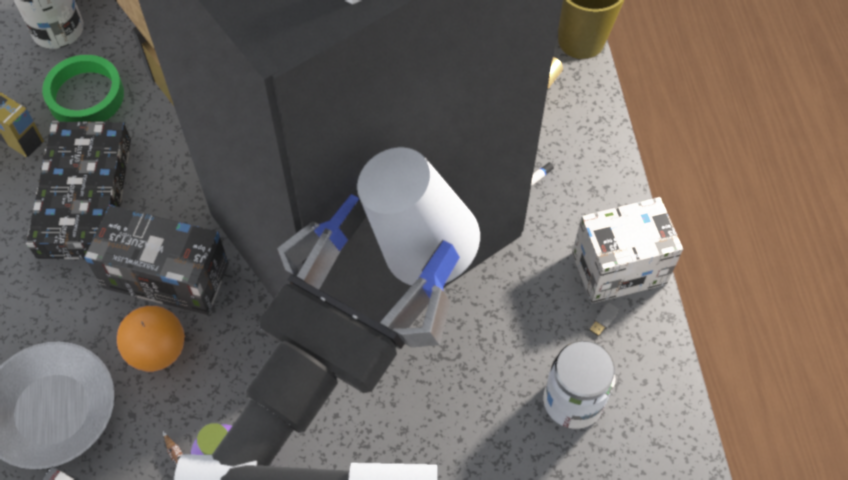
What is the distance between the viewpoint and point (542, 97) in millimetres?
1043

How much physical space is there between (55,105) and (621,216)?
2.295ft

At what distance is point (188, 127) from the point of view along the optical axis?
1.105 m

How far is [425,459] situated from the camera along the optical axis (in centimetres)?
116.1

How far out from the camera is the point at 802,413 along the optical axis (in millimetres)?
2165

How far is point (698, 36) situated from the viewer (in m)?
2.613

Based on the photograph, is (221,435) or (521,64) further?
(221,435)

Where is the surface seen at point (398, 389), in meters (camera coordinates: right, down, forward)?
(-0.028, 0.163, 1.198)

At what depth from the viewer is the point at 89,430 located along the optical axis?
1162mm

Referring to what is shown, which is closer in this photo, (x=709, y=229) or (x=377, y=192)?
(x=377, y=192)

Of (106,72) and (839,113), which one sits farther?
(839,113)

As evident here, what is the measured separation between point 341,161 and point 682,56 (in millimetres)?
1858

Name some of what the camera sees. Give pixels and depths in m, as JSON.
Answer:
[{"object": "cup", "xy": [414, 213], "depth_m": 0.853}]

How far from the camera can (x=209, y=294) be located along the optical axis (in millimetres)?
1225

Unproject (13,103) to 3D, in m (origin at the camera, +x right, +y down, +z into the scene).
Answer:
(-0.484, -0.161, 1.292)

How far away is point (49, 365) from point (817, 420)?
1.539 metres

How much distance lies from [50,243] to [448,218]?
0.568m

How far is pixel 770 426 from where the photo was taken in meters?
2.152
